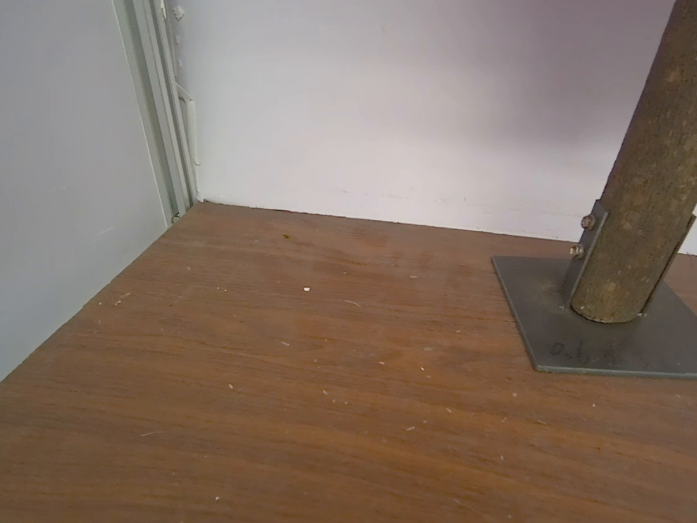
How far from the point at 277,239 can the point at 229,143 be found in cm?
12.7

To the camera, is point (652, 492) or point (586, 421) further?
point (586, 421)

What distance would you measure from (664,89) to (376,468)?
0.27 meters

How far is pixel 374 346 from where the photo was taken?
0.33 metres

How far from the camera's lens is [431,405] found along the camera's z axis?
0.902 feet

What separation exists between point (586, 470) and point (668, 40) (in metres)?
0.23

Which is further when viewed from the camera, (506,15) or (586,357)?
(506,15)

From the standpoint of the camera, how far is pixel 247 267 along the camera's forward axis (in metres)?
0.43

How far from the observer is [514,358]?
31.1cm

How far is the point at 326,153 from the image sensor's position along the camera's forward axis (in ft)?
1.64

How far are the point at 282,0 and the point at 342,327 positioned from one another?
1.021 feet

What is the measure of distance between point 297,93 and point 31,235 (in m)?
0.28

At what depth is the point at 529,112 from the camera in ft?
1.46

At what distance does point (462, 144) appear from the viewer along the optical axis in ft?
1.53

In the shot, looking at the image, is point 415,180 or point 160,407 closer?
point 160,407

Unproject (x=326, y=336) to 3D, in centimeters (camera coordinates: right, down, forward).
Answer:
(-1.6, 5.7, 33.6)

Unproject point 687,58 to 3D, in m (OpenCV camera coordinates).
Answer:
(0.191, -0.106, 0.245)

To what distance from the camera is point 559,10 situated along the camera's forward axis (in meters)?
0.41

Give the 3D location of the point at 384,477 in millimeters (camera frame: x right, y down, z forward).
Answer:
(21, 114, 231)

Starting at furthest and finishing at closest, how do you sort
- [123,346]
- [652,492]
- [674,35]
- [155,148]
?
[155,148], [123,346], [674,35], [652,492]

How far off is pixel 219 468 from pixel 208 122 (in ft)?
1.26

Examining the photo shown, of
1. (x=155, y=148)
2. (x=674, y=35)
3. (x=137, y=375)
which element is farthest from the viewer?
(x=155, y=148)

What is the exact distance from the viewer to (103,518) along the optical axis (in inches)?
8.38
